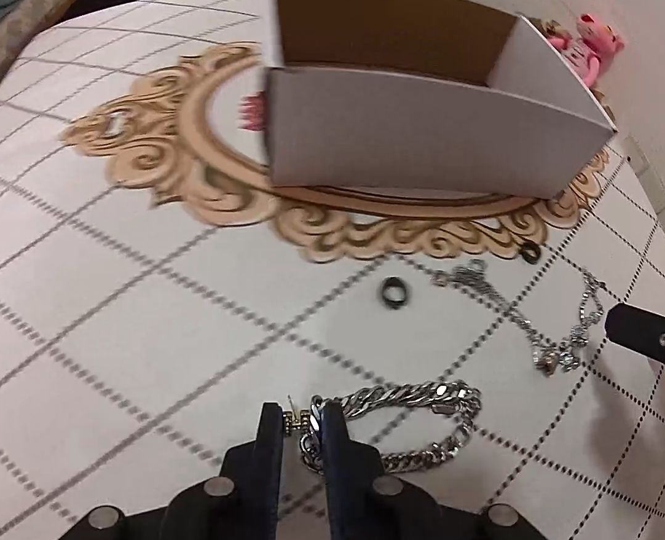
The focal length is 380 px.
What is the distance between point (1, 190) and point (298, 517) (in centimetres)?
24.2

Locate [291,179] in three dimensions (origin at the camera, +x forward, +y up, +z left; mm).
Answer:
(176, 43, 19)

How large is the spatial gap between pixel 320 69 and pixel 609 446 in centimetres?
22.6

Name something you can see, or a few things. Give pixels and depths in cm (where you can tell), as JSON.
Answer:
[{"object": "open white cardboard box", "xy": [413, 137], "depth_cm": 15.7}, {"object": "thin silver necklace", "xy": [568, 356]}, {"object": "round table", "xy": [81, 328], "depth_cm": 13.6}, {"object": "black ring", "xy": [393, 291]}, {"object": "small gold earring", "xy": [293, 420]}, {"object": "thick silver chain bracelet", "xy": [425, 426]}]

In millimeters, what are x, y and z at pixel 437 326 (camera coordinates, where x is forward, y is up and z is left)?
(162, -24, -47)

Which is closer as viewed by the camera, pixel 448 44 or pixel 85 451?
pixel 85 451

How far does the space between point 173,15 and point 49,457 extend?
347 mm

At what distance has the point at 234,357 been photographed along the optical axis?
14.2cm

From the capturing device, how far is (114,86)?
0.682 ft

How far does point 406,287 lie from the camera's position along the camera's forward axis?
0.549 feet

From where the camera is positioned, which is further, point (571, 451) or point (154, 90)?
point (154, 90)

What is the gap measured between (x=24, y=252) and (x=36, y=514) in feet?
0.42

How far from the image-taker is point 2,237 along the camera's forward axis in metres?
0.15

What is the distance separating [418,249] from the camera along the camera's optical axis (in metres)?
0.18

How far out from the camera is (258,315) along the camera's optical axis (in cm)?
15.1

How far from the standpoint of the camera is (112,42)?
0.24 m

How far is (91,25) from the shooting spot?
252 mm

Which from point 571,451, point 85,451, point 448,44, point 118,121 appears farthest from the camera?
point 448,44
